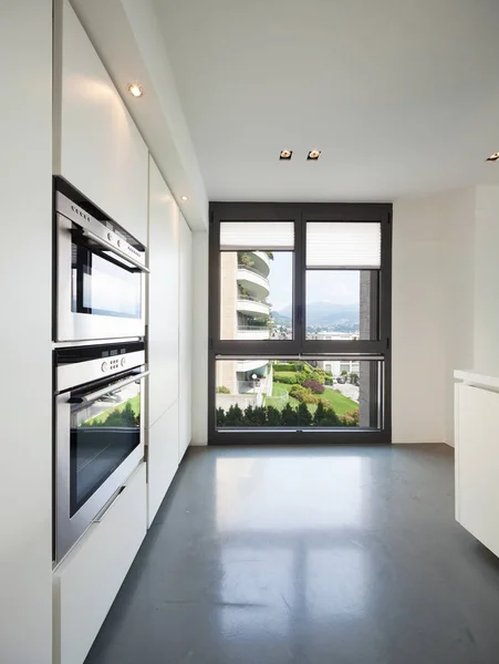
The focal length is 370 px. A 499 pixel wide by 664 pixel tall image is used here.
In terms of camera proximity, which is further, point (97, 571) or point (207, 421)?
point (207, 421)

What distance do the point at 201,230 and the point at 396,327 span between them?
7.73ft

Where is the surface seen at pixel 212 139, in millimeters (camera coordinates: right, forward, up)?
(-267, 2713, 1402)

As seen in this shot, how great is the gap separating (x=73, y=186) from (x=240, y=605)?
1776 mm

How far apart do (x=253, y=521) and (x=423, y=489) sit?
143 cm

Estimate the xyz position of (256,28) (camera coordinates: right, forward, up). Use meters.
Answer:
(0.03, 1.71, 1.40)

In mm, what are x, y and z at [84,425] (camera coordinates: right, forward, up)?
(-562, 1266, -319)

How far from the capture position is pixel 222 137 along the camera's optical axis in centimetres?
268

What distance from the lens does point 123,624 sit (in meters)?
1.50

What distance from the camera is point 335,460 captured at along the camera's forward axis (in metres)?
3.52

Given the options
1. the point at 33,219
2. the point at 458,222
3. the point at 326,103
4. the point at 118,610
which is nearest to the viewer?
the point at 33,219

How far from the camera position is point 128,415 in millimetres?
1750

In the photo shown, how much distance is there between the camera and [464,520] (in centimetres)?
210

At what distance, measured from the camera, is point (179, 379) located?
312 centimetres

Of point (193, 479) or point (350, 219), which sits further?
point (350, 219)

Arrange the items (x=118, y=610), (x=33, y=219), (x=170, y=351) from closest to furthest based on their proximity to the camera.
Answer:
1. (x=33, y=219)
2. (x=118, y=610)
3. (x=170, y=351)

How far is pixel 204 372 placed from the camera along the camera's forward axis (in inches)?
157

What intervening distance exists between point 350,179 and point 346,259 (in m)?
0.90

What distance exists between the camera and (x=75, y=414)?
3.89 ft

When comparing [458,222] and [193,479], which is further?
[458,222]

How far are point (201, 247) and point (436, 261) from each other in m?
2.57

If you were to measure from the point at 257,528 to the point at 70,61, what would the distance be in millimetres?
2385

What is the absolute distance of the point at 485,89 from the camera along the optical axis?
2.15 metres
